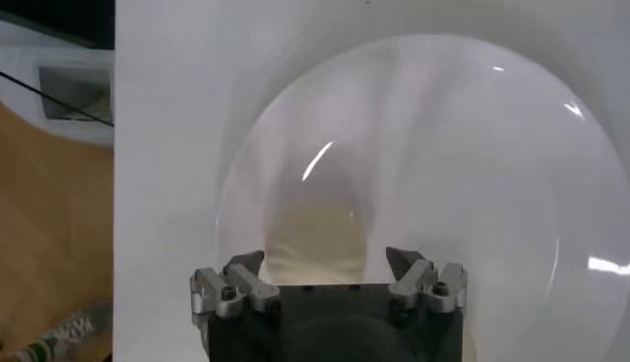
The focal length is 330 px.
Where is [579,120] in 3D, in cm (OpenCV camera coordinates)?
(19.9, -5.0, 24.3)

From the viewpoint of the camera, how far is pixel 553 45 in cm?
26.2

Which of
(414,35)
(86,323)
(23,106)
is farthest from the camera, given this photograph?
(86,323)

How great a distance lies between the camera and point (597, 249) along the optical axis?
25.8 centimetres

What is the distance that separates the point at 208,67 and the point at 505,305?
1.042ft

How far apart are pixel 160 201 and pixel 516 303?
1.020 ft

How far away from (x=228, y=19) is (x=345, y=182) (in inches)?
6.38

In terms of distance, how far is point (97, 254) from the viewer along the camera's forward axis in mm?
1041

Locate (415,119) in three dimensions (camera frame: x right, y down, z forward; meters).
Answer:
(0.079, -0.054, 0.258)

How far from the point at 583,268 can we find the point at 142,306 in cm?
36.8

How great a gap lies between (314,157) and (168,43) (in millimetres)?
150

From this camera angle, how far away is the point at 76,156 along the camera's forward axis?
1.016m

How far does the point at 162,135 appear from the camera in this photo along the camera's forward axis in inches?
10.43

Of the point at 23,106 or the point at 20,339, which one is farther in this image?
the point at 20,339

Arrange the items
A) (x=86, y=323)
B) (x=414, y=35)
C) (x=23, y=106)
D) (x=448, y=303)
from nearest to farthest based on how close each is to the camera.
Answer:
(x=448, y=303)
(x=414, y=35)
(x=23, y=106)
(x=86, y=323)

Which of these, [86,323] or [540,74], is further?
[86,323]

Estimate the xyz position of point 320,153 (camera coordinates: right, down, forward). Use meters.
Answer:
(0.002, -0.026, 0.259)

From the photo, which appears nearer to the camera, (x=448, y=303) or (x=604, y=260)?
(x=448, y=303)

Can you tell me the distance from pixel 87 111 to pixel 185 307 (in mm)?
847

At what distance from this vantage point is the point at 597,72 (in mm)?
264

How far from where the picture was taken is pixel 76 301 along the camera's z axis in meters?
1.051

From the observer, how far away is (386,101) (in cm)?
25.2

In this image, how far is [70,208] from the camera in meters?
1.029
